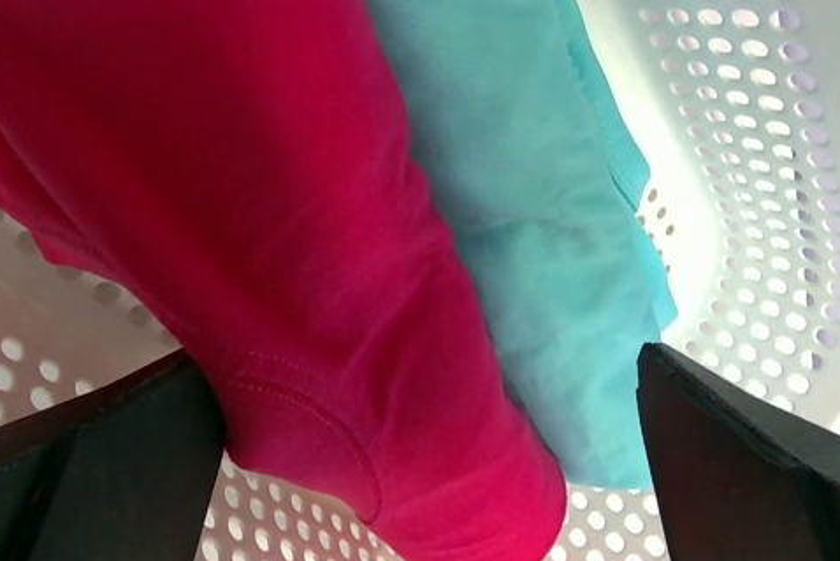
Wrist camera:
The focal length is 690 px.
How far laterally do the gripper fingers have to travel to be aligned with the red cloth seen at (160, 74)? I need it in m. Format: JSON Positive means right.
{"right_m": -0.043}
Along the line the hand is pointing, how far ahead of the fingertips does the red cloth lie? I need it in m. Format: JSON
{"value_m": 0.012}
